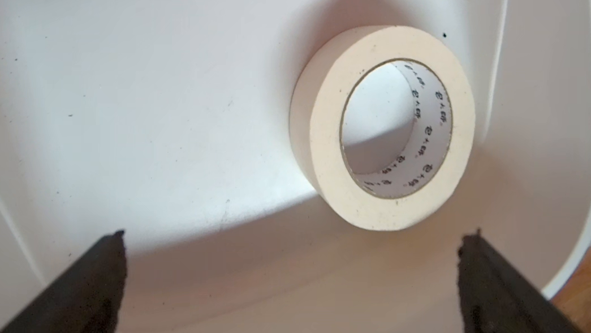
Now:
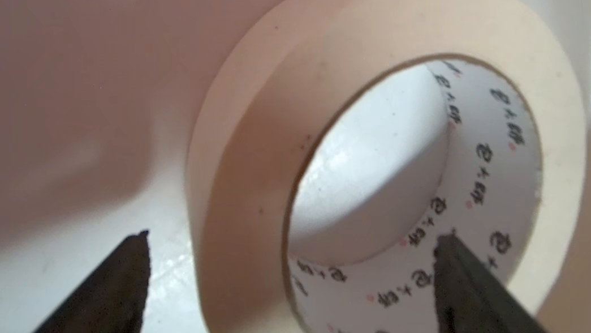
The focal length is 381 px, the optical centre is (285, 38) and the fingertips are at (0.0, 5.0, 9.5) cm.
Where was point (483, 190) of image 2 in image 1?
[425, 148]
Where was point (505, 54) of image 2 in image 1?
[443, 72]
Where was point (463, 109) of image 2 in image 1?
[422, 108]
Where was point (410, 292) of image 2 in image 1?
[381, 184]
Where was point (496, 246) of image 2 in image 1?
[425, 170]
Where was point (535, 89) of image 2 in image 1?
[454, 94]
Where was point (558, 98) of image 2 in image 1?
[464, 103]
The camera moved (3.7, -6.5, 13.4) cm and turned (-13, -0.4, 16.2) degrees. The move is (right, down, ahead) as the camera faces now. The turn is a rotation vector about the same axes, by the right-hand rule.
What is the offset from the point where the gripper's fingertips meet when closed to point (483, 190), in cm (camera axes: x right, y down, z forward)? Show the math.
In image 1: (425, 148)
Lens distortion: small
Without the rotation = (425, 148) rotated by (13, 0.4, -16.2) degrees = (437, 18)
Disparity in y = 18 - 190 = -172 px
Pixels from centre = 18 - 38 = -20 px
Depth = (focal length * move down - pixels from centre * move ahead) / disparity = (381 * (-6.5) - (-20) * 13.4) / (-172) = (-2476.5 - (-268)) / (-172) = -2208.5 / (-172) = 12.8 cm
Right of the camera ~ 6.7 cm
Down from the camera ~ 4.8 cm
From the fingertips = (right, down, depth) - fingertips = (6.7, 4.8, 12.8) - (0.0, 5.0, 9.5) = (6.7, -0.2, 3.3) cm
Between the fingers? no
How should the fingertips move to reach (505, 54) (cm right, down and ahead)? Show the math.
In image 1: (443, 72)
Lens distortion: small
Without the rotation = (443, 72) rotated by (13, 0.4, -16.2) degrees = (440, -61)
Disparity in y = -61 - 54 = -115 px
Pixels from centre = -61 - 38 = -99 px
Depth = (focal length * move down - pixels from centre * move ahead) / disparity = (381 * (-6.5) - (-99) * 13.4) / (-115) = (-2476.5 - (-1326.6)) / (-115) = -1149.9 / (-115) = 10.0 cm
Right of the camera = (x - centre x) * depth / focal length = (505 - 285) * 10.0 / 381 = 5.8 cm
Down from the camera = (y - centre y) * depth / focal length = (54 - 38) * 10.0 / 381 = 0.4 cm
From the fingertips = (right, down, depth) - fingertips = (5.8, 0.4, 10.0) - (0.0, 5.0, 9.5) = (5.8, -4.6, 0.5) cm
Between the fingers? no
